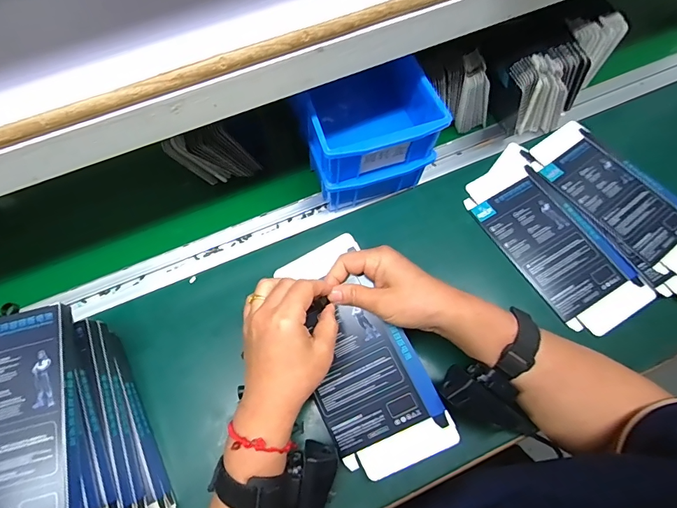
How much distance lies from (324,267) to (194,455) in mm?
233

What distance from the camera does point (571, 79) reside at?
48.0cm

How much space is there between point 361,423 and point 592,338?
0.882 ft

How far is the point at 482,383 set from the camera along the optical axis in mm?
362

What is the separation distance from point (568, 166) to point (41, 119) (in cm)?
56.8

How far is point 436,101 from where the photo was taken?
414mm

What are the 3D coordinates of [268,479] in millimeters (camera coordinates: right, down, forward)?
(-57, 180, 309)

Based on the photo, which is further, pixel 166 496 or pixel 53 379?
pixel 166 496

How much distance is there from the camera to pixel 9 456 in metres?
0.265

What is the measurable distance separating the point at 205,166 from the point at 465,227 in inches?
13.04

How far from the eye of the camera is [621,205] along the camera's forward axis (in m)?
0.510

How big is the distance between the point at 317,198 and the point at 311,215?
0.025 metres

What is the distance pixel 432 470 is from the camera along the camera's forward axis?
380 millimetres

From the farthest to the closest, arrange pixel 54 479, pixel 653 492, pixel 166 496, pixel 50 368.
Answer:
pixel 166 496
pixel 50 368
pixel 54 479
pixel 653 492

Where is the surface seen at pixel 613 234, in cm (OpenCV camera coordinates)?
(32.1, -2.3, 48.6)

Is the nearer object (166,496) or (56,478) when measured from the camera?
(56,478)

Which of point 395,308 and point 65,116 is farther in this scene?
point 395,308

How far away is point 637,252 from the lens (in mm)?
478

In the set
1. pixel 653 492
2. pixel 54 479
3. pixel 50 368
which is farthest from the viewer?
pixel 50 368

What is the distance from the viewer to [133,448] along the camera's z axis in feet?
1.129

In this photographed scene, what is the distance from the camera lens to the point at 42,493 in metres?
0.257

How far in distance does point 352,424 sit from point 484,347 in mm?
144

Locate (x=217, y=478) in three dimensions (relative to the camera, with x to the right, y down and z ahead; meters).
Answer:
(-0.099, 0.183, 0.313)
